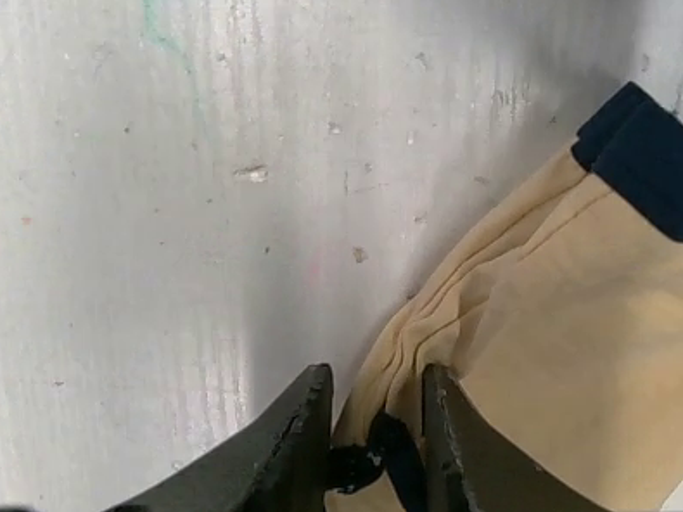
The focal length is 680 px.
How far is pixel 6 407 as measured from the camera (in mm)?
159

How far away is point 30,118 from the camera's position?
14.5cm

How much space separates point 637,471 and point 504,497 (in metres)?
0.079

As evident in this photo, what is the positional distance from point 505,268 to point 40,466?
11.6 centimetres

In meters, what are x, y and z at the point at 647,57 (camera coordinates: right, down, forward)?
(0.067, -0.043, 0.140)

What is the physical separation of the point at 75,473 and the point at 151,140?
3.13 inches

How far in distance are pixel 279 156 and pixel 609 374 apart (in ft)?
0.273

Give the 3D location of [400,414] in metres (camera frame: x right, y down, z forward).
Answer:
(0.013, 0.034, 0.143)

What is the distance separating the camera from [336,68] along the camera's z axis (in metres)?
0.142

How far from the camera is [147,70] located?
14.2 centimetres

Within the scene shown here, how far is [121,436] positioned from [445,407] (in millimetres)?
84

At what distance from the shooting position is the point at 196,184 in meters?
0.147

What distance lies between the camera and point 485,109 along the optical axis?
14.3 centimetres

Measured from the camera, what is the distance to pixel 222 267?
15.1 centimetres

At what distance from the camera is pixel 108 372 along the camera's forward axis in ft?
0.515

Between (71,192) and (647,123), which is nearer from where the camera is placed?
(647,123)

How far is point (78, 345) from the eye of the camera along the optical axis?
0.511 ft

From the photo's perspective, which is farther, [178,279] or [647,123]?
[178,279]

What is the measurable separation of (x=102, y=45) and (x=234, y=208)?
0.135 feet

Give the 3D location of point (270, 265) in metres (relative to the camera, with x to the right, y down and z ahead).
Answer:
(-0.015, 0.002, 0.151)
